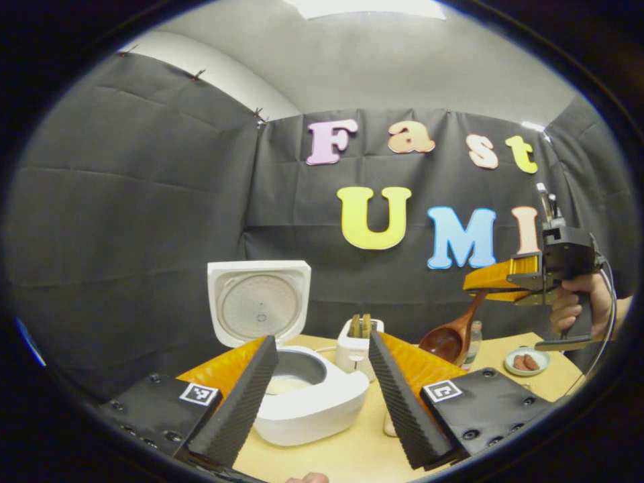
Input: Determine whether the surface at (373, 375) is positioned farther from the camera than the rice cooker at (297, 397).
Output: Yep.
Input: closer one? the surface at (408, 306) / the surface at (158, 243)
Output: The surface at (158, 243).
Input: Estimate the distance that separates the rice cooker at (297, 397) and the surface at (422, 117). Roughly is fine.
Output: 138 centimeters.
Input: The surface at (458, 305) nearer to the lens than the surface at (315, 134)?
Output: Yep.
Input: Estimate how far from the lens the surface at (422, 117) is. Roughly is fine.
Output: 90 centimeters.
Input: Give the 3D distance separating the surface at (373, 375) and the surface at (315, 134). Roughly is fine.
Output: 133 centimeters.
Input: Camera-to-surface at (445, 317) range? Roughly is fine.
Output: 84 centimeters.
